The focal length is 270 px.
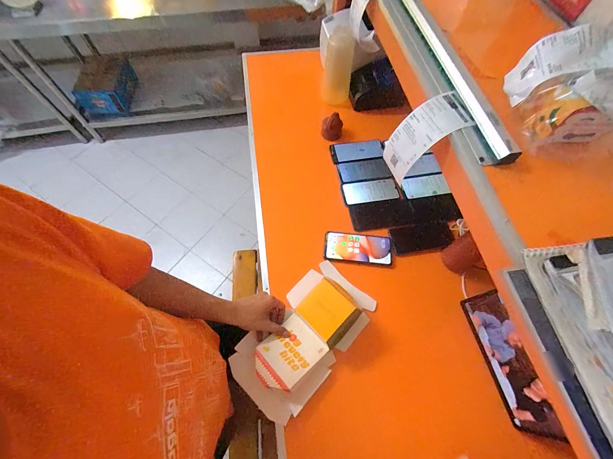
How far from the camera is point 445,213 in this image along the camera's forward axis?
28.96 inches

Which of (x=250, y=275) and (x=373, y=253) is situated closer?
(x=373, y=253)

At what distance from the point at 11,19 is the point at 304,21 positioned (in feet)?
4.497

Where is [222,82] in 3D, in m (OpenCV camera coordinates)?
(-0.542, -0.956, 1.736)

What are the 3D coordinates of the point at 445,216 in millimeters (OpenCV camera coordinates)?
(384, -35, 739)

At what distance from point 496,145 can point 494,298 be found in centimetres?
32.6

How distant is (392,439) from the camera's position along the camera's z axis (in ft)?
1.696

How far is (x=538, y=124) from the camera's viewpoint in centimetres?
37.1

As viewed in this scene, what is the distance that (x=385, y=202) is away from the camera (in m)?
0.735

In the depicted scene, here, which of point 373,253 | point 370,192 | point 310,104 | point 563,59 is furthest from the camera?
point 310,104

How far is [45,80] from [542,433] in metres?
2.281

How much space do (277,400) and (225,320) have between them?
0.184 metres

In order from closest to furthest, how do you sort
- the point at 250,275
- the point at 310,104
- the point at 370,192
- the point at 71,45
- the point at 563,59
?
1. the point at 563,59
2. the point at 370,192
3. the point at 250,275
4. the point at 310,104
5. the point at 71,45

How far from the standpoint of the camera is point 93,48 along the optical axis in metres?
1.552

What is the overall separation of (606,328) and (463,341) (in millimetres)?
390

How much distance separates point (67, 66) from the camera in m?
1.852

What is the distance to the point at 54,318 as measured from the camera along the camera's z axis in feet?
0.841

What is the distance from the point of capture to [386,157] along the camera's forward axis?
514mm

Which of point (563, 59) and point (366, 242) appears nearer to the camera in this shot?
point (563, 59)

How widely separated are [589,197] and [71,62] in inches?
106.84

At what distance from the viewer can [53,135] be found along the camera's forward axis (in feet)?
5.287

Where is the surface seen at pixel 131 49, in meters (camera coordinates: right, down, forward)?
(-1.079, -1.112, 1.650)

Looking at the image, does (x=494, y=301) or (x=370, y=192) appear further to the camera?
(x=370, y=192)
